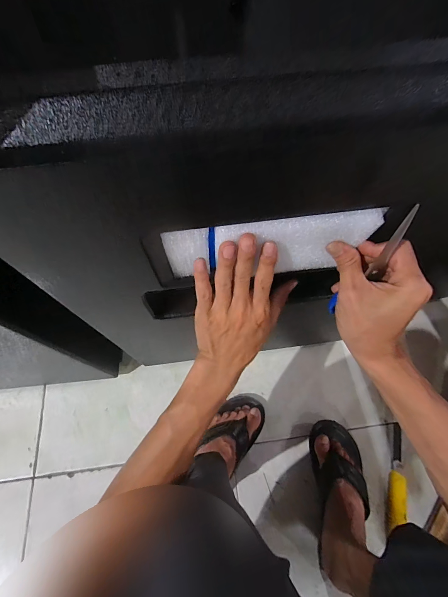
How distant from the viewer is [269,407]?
0.618 m

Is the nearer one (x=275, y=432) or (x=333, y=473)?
(x=333, y=473)

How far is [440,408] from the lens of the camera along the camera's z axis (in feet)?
0.847

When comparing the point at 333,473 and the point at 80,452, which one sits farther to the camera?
the point at 80,452

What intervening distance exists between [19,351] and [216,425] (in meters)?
0.401

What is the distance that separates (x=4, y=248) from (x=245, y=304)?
0.698 ft

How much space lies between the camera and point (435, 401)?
0.260 m

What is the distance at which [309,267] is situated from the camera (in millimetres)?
304

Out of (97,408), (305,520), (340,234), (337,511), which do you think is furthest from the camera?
(97,408)

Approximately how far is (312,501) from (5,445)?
63.0cm

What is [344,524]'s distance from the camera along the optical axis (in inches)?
18.32

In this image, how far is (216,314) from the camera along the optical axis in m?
0.295

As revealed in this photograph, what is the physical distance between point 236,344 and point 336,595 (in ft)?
1.727

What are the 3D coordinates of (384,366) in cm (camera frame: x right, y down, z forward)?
(15.3, 6.5, 27.1)

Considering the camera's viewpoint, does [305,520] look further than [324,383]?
No

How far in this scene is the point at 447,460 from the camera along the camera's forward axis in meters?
0.249

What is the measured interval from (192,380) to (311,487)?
1.361ft

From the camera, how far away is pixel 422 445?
0.864 ft

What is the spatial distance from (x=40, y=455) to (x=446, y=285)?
3.366 feet

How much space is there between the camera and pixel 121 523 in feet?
0.847

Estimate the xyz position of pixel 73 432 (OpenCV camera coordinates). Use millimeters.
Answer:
(-317, 283, 597)

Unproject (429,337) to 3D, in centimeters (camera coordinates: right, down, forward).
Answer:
(48.7, 9.3, 67.1)

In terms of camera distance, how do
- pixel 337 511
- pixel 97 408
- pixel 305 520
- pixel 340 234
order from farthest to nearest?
pixel 97 408 → pixel 305 520 → pixel 337 511 → pixel 340 234
